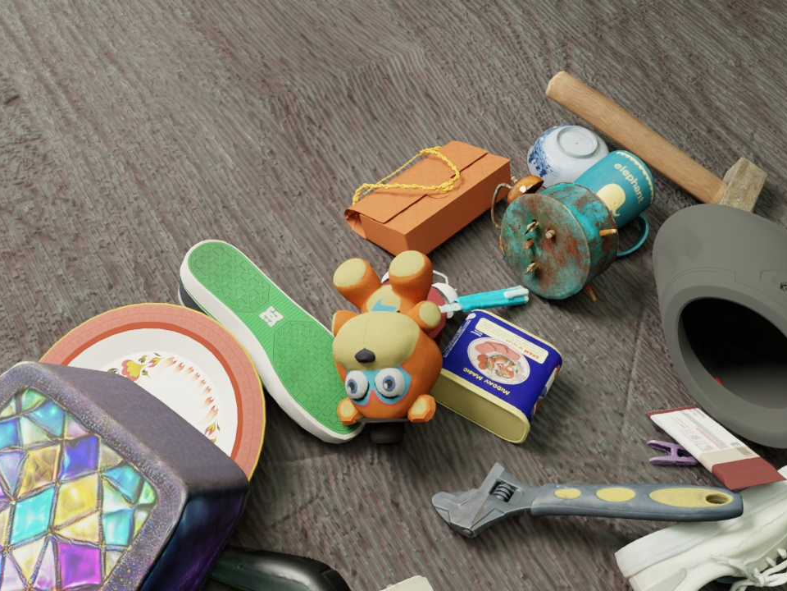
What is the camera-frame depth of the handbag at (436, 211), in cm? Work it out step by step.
Edge pixels: (371, 242), (504, 157)
Actual size parallel to the image plane ≈ 18.5 cm
Size in the image = √((504 − 371)² + (242 − 157)²) = 158 px
Focal length ≈ 750 px
Depth = focal length × actual size / size in the image = 750 × 18.5 / 158 = 87.8 cm
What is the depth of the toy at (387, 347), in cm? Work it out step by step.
Edge pixels: (409, 250), (415, 422)
Actual size parallel to the image plane ≈ 16.0 cm
Size in the image = √((415 − 409)² + (422 − 250)²) = 172 px
Depth = focal length × actual size / size in the image = 750 × 16.0 / 172 = 69.8 cm
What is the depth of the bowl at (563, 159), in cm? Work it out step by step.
Edge pixels: (532, 175), (589, 129)
Actual size parallel to the image plane ≈ 9.4 cm
Size in the image = √((589 − 532)² + (175 − 129)²) = 73 px
Depth = focal length × actual size / size in the image = 750 × 9.4 / 73 = 96.6 cm
